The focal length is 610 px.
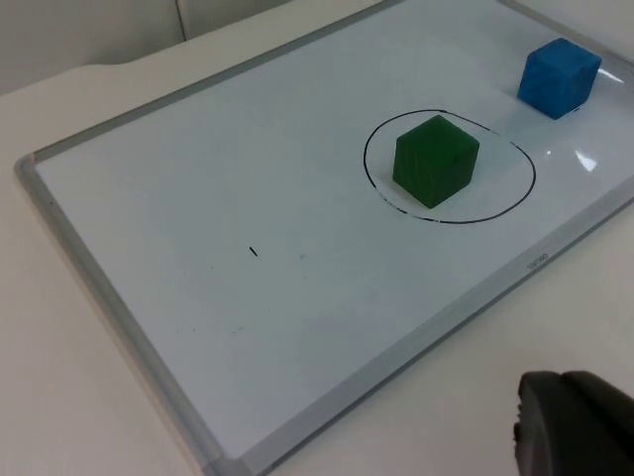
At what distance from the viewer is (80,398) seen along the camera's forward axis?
42.1cm

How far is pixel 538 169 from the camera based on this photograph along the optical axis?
1.827 ft

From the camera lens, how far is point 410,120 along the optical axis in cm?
60.9

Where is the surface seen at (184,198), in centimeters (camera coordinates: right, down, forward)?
(-12.2, -4.5, 54.7)

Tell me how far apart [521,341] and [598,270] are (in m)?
0.099

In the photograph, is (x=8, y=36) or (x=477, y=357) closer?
(x=477, y=357)

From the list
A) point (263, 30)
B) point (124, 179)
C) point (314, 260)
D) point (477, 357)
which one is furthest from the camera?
point (263, 30)

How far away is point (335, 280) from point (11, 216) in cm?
29.5

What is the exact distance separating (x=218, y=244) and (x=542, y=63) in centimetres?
35.0

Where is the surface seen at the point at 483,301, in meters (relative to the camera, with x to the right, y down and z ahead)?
(0.124, 0.040, 0.464)

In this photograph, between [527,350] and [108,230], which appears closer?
[527,350]

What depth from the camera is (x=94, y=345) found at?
0.450 metres

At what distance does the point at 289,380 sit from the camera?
0.425m

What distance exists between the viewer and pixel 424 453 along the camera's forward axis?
390 mm

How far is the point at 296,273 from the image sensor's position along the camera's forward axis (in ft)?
1.595

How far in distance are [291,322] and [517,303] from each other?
0.564 feet

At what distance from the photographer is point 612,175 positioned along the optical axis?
0.550 meters

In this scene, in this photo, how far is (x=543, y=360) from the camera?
1.416ft

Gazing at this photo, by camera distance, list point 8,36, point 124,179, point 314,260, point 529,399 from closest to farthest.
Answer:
point 529,399 < point 314,260 < point 124,179 < point 8,36

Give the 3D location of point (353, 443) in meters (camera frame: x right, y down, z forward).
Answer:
(0.021, 0.126, 0.395)

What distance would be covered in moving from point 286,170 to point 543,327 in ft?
0.863

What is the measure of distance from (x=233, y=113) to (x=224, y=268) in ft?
0.674
